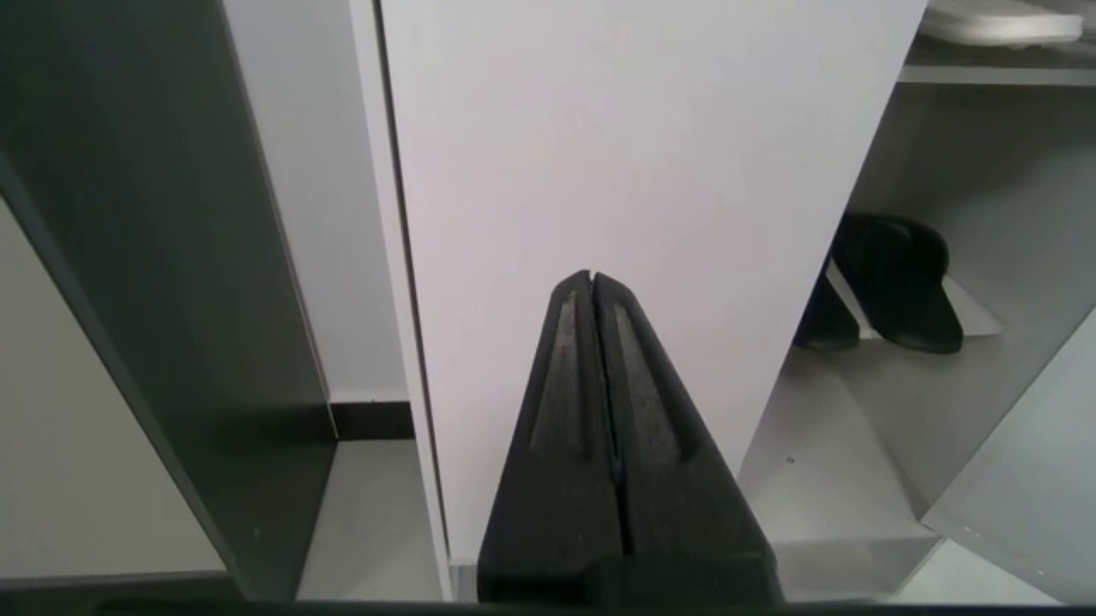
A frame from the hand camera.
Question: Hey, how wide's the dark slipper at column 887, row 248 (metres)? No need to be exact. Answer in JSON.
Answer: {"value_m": 0.09}

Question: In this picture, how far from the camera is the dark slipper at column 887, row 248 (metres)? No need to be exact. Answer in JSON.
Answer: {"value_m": 0.56}

